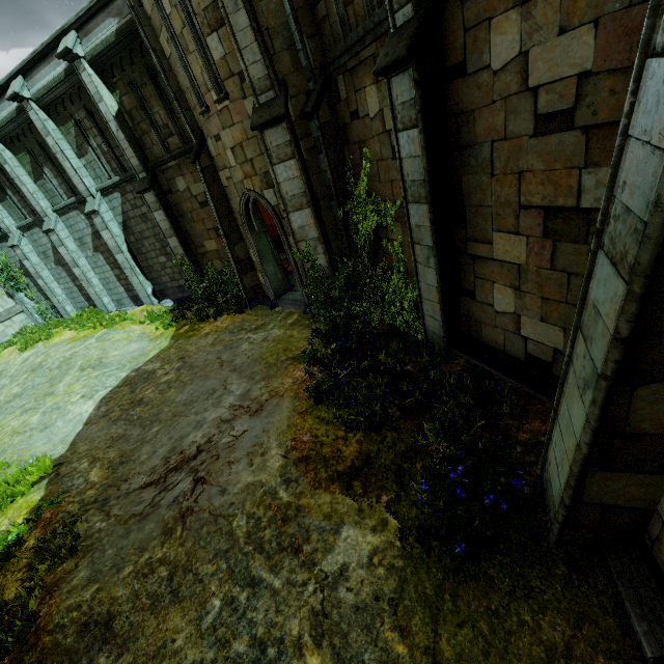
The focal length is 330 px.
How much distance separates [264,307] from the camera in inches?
504

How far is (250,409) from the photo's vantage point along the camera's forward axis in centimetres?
757

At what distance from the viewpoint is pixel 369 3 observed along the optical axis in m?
5.68

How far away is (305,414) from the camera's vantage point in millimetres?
6824

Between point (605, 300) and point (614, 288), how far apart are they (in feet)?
0.58

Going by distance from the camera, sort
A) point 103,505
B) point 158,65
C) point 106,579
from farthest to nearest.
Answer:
1. point 158,65
2. point 103,505
3. point 106,579

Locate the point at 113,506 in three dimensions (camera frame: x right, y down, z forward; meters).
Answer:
(-4.09, 3.27, 6.21)

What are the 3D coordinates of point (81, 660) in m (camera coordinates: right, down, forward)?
(-3.16, 4.15, 4.19)

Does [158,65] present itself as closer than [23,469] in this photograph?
No

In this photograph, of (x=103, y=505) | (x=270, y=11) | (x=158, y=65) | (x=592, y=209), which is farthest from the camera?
(x=158, y=65)

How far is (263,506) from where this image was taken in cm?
535

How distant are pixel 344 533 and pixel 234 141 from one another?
971 centimetres

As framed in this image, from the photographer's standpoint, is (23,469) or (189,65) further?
(189,65)

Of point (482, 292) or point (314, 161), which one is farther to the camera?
point (314, 161)

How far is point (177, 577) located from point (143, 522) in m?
1.42

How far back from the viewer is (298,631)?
387 cm

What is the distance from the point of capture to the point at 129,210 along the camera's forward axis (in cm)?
1498

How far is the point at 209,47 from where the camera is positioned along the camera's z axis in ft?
26.2

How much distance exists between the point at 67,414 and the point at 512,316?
1188 cm

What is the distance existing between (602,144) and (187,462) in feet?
26.8

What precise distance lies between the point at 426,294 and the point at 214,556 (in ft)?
19.0

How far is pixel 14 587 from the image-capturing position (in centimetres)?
513

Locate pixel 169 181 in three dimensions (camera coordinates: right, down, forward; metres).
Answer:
(-6.63, -6.16, 13.55)
